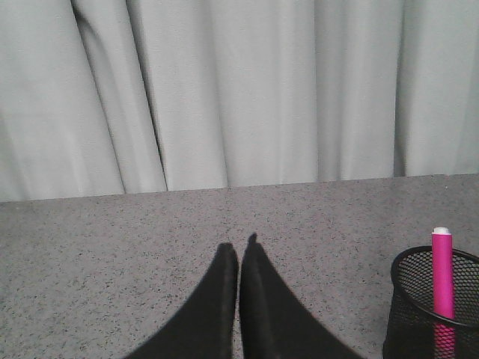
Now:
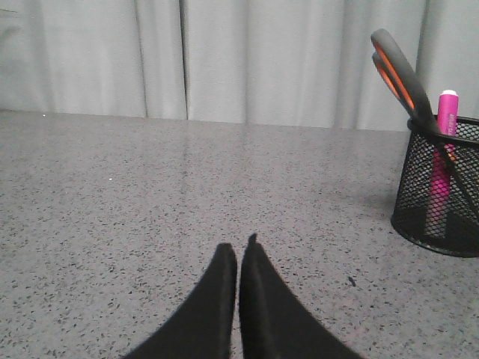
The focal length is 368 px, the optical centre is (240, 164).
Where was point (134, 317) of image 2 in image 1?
out of view
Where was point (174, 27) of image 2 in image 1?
[141, 105]
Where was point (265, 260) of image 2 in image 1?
on the gripper
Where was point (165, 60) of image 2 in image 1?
[136, 138]
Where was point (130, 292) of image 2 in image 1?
out of view
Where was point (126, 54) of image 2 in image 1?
[95, 137]
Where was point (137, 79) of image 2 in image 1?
[109, 159]
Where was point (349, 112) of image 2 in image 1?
[332, 163]
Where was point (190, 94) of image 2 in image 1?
[167, 166]
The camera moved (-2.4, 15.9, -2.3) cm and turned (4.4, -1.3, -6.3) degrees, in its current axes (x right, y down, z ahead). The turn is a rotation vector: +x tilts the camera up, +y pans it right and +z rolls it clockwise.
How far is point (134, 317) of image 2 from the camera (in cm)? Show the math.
Match in image 1: out of view, so can't triangulate
Estimated depth ≈ 22.3 cm
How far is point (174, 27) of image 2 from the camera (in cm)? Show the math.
Match in image 1: (141, 105)
Lens distortion: small
Corrected for the turn = (141, 105) rotated by (-4.4, 1.3, 6.3) degrees = (156, 124)
Parallax in y = 124 − 27 = 97 px
Pixels from centre = 124 − 164 = -40 px
Depth = (focal length × move down − pixels from centre × move ahead) / parallax = (368 × 15.9 − (-40) × (-2.3)) / 97 = (5851.2 − 92) / 97 = 5759.2 / 97 = 59.4 cm
